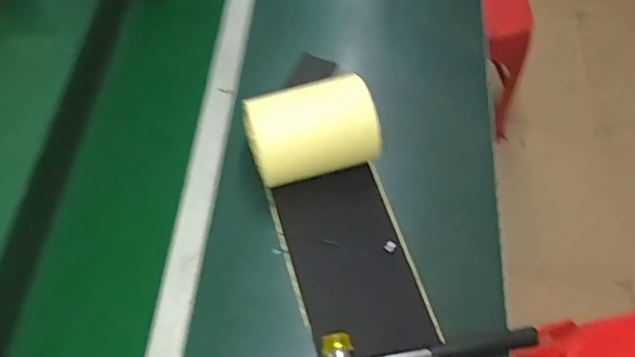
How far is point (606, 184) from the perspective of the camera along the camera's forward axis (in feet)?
5.623

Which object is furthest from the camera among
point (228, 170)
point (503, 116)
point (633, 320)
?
point (503, 116)

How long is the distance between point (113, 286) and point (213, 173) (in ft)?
0.664

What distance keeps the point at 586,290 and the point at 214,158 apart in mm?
1289

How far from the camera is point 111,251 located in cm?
69.8

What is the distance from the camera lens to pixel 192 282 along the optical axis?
0.655 metres

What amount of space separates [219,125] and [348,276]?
0.295 meters

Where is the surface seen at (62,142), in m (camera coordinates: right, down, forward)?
(-0.344, -0.049, 0.692)

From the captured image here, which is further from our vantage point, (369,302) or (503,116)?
(503,116)

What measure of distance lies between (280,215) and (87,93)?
336 mm

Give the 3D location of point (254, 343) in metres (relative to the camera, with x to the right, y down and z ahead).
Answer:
(-0.078, 0.206, 0.640)

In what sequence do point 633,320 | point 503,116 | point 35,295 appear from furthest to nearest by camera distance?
point 503,116 → point 633,320 → point 35,295

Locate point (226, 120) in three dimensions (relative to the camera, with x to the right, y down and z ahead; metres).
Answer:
(-0.137, -0.088, 0.776)

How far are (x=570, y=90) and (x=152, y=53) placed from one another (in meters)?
1.393

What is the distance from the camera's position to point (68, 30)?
1012 millimetres

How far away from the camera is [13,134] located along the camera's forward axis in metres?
0.932

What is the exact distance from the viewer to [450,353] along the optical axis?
612mm

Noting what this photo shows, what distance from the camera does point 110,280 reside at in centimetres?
68.6

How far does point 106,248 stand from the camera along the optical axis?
69.6cm

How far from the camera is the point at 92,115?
73.9 cm

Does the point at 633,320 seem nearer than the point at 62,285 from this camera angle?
No

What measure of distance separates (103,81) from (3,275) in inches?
12.16

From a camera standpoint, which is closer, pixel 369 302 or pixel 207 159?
pixel 369 302
